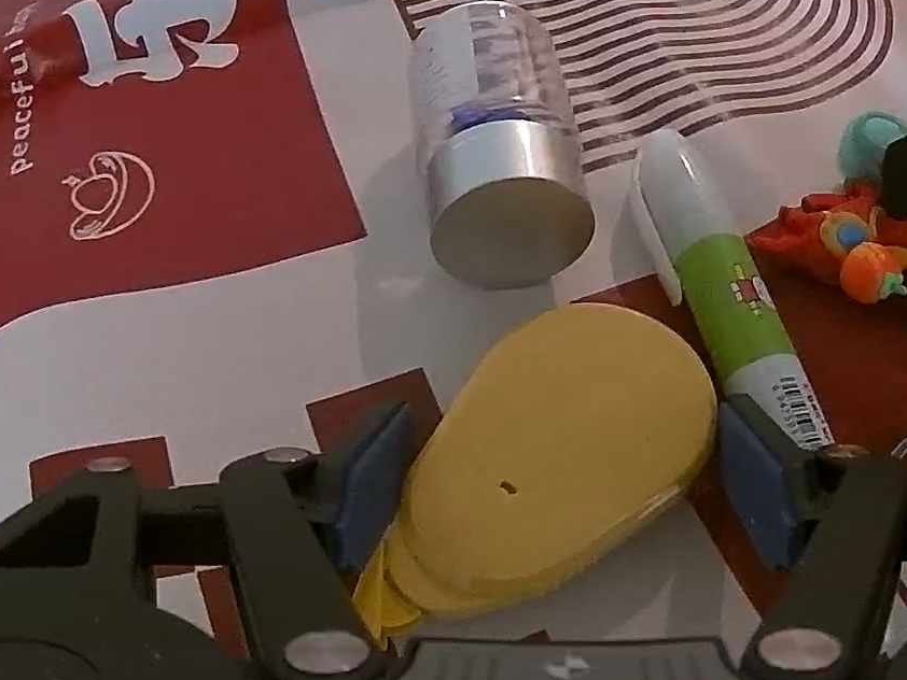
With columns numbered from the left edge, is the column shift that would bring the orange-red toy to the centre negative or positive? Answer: negative
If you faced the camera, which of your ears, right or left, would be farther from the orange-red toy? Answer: right
